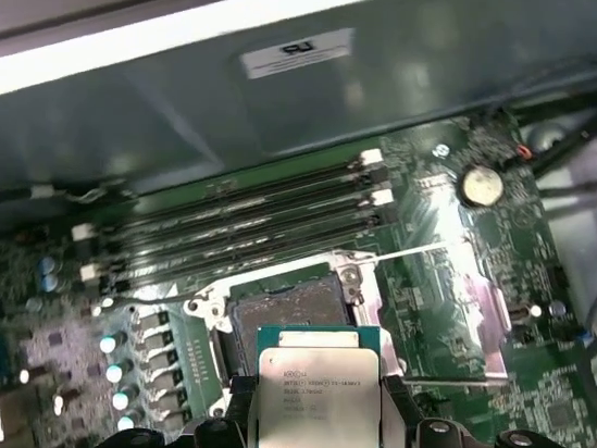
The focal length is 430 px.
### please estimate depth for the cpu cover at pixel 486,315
0.222 meters

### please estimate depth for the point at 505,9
0.126 meters

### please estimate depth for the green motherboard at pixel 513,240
0.225 meters

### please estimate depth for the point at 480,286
0.223 meters

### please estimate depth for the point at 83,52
0.079 meters

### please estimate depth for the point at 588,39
0.172 meters

